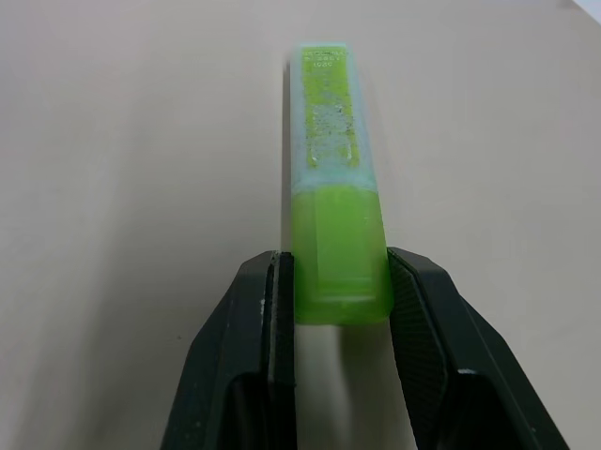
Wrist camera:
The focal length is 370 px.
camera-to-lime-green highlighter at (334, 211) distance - 93mm
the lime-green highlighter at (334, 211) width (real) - 23mm
